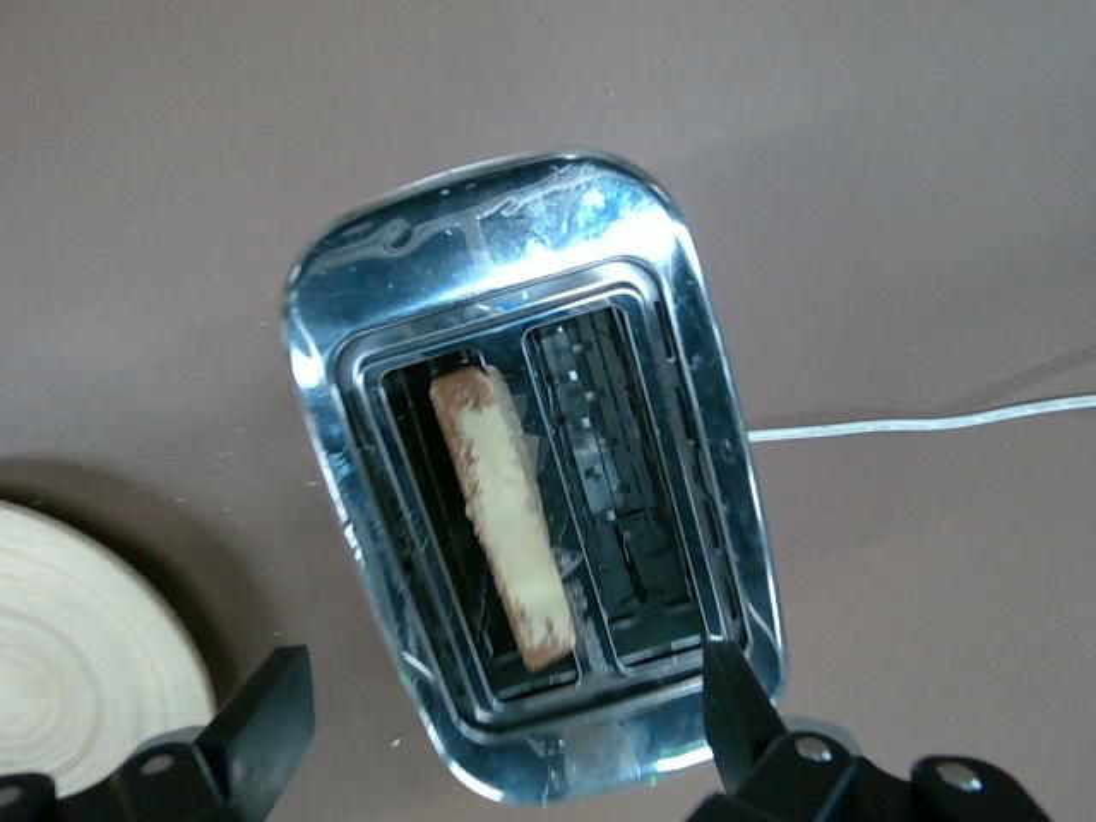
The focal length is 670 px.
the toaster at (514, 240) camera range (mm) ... 226
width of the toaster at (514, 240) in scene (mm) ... 155
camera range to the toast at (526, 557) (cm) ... 22
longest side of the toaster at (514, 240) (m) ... 0.24
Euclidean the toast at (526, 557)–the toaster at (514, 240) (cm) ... 11
